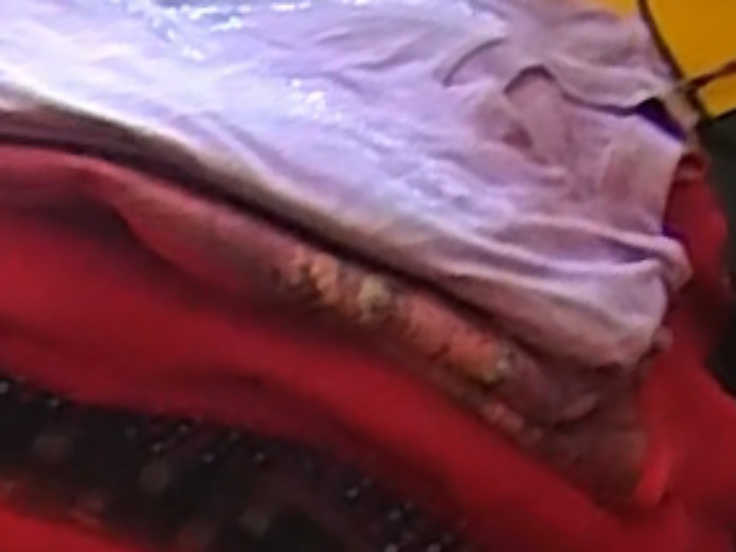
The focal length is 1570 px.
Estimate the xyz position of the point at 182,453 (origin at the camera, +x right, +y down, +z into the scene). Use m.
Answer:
(-0.050, 0.048, 0.418)

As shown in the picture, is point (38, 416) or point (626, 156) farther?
point (626, 156)

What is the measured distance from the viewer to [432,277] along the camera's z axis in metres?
0.435

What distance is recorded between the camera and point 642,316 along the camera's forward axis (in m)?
0.458

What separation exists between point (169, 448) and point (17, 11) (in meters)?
0.186

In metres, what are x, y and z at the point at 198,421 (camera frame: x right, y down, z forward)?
(-0.045, 0.039, 0.417)

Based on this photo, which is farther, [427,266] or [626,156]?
[626,156]

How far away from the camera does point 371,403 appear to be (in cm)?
42.1

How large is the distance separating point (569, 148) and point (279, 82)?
0.114 meters

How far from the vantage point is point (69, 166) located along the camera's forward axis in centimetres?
43.9

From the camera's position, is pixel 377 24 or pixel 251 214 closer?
pixel 251 214

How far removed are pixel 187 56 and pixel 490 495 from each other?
194mm

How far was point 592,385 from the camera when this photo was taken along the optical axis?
443 millimetres

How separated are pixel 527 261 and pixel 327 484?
0.295 feet

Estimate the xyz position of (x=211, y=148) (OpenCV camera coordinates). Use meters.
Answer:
(-0.044, -0.036, 0.443)

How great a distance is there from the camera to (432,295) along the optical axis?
1.425 ft

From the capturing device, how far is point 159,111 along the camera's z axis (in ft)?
1.508

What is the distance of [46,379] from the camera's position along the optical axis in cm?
41.8

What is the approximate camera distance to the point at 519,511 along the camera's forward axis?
425mm

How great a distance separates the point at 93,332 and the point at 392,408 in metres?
0.083
